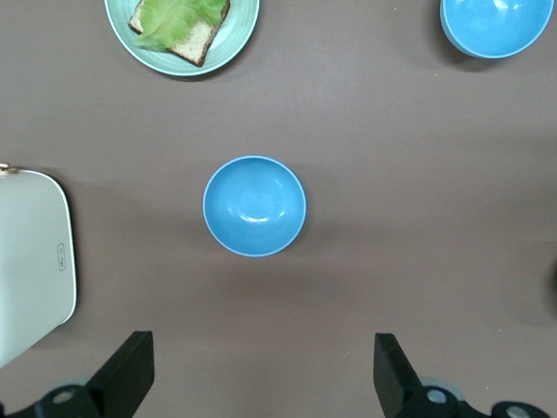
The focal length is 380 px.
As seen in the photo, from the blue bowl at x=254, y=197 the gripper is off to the right.
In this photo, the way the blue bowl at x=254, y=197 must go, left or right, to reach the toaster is left.
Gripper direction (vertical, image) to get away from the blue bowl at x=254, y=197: down.
